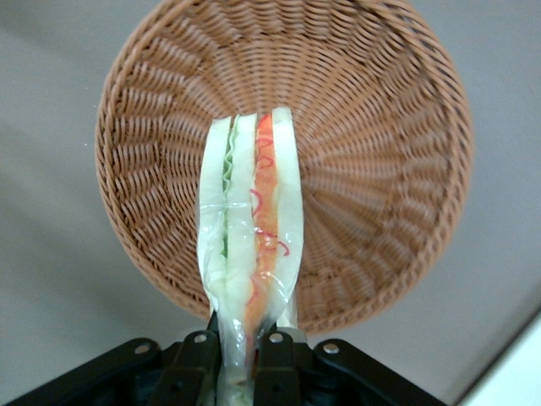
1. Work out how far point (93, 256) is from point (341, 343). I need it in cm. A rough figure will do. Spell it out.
Thirty-two centimetres.
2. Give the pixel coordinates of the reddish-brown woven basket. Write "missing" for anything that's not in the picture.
(380, 169)
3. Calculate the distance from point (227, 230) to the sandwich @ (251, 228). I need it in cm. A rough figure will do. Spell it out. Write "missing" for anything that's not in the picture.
One centimetre.
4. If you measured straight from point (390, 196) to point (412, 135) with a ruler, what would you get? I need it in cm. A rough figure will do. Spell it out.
Five centimetres.
